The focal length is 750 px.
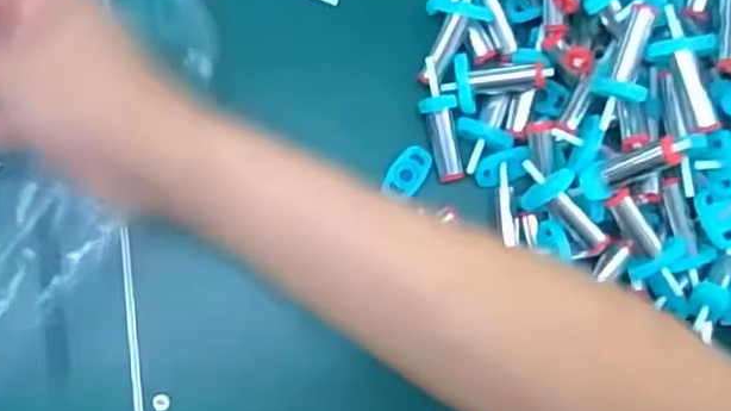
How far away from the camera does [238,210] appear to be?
0.303m

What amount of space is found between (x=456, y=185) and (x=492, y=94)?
5.3cm

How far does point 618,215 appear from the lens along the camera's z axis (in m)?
0.375

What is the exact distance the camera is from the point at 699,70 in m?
0.351

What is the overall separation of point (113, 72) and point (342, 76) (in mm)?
148

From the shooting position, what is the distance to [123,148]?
0.300 meters

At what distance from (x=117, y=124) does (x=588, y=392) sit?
0.206m

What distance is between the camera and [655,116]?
37.8 cm

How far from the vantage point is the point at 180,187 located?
0.303 metres

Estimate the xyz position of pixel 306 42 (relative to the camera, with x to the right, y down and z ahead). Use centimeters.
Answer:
(-3.1, -8.9, 41.9)

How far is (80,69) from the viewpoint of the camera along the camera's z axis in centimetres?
29.7

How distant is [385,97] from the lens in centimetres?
41.9

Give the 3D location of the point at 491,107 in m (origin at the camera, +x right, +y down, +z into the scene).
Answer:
(0.069, -0.052, 0.407)

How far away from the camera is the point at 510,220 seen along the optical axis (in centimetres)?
39.7

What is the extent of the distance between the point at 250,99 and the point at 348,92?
5.3cm

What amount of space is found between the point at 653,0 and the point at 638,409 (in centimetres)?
20.4

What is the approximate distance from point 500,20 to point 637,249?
0.141m

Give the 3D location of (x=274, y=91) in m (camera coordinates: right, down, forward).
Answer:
(-0.048, -0.061, 0.414)
